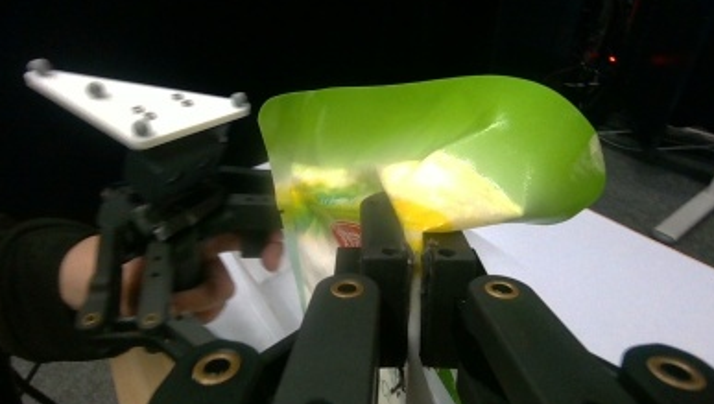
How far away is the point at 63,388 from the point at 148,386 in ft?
3.673

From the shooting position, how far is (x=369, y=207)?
11.3 centimetres

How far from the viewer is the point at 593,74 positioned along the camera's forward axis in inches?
71.02

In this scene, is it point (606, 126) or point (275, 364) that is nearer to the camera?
point (275, 364)

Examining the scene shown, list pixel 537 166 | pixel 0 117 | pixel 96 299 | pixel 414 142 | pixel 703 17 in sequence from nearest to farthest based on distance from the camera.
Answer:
1. pixel 537 166
2. pixel 414 142
3. pixel 96 299
4. pixel 0 117
5. pixel 703 17

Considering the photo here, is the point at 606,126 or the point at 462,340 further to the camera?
the point at 606,126

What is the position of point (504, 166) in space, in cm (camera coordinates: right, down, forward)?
(4.2, -1.0, 11.4)

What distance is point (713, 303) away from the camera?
40.0 cm

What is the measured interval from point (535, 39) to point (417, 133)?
1652 mm

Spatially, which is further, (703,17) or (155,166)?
(703,17)

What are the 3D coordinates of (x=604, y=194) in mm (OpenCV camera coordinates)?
(996, -30, 1596)

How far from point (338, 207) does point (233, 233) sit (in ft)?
0.394

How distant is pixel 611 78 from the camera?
1873 millimetres

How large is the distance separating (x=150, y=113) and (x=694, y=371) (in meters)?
0.211

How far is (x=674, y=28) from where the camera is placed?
151.6 centimetres

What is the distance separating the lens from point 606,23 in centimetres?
166.9

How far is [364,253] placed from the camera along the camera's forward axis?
81 millimetres

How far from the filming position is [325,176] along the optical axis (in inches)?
5.99

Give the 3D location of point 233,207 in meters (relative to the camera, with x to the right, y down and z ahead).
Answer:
(-0.070, 0.003, 0.230)

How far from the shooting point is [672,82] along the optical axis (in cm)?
153.5

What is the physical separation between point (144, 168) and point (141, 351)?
30.1 cm

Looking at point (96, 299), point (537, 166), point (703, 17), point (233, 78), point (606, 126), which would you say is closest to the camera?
point (537, 166)
